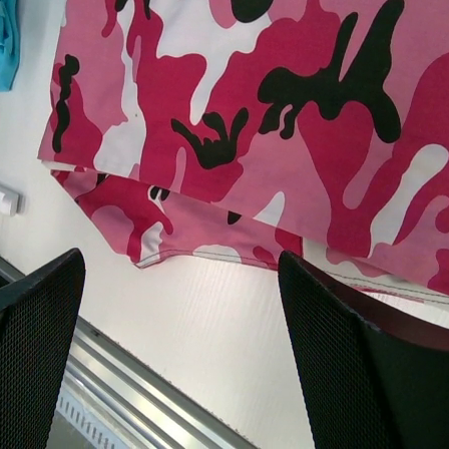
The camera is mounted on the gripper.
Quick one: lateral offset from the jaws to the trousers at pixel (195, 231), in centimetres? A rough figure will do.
1 centimetre to the right.
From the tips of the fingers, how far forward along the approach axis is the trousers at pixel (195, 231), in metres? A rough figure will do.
0.14 metres.
